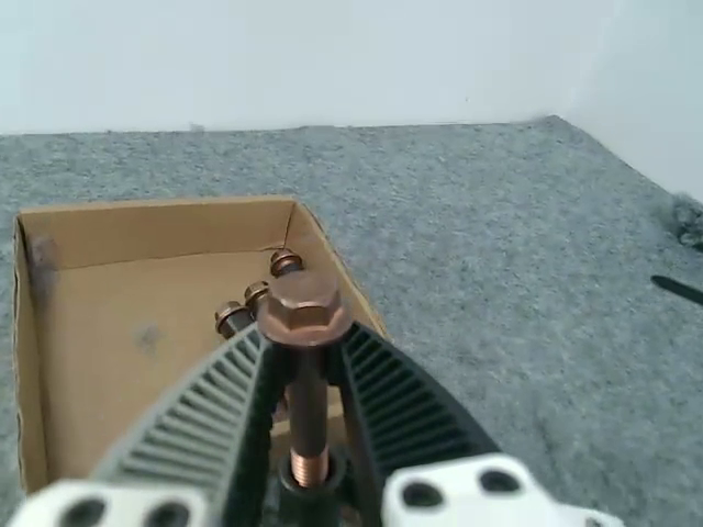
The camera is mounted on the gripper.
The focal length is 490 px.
Input: How far is the copper bolt at (304, 318) from me, looking through this camera?
(1) 5.4 centimeters (2) 10.9 centimeters
Output: 2
Input: Tell me how far into the scene pixel (37, 67) sits, measured from the camera.
(1) 17.1 centimeters (2) 4.8 centimeters (3) 9.0 centimeters (4) 32.3 centimeters
Output: 4
Input: is the camera less than 50 centimeters away from pixel (483, 394)
(1) Yes (2) No
Output: 1
Input: What's the depth to pixel (349, 131)?
(1) 48.3 centimeters (2) 16.1 centimeters (3) 27.9 centimeters (4) 9.3 centimeters
Output: 1
